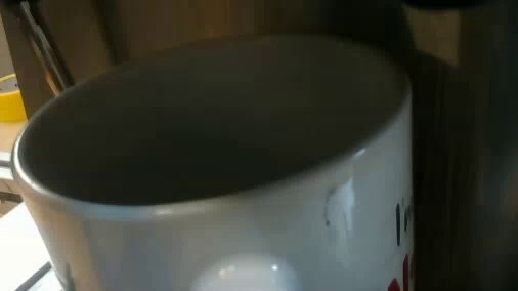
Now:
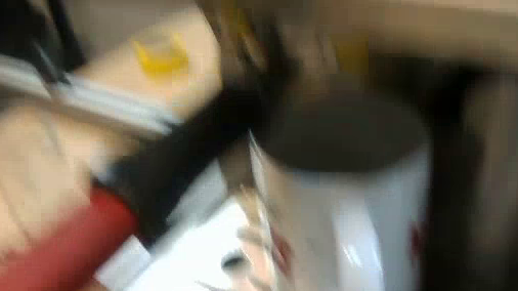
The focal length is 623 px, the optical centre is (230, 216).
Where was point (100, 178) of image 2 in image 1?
out of view
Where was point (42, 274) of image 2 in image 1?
out of view
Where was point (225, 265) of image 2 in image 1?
out of view
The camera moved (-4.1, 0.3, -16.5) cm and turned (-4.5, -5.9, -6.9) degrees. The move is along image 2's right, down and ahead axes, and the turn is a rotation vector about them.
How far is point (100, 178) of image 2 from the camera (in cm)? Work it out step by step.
In image 1: out of view, so can't triangulate
Estimated depth ≈ 20.4 cm
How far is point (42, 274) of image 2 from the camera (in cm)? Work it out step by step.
In image 1: out of view, so can't triangulate
Estimated depth ≈ 17.7 cm
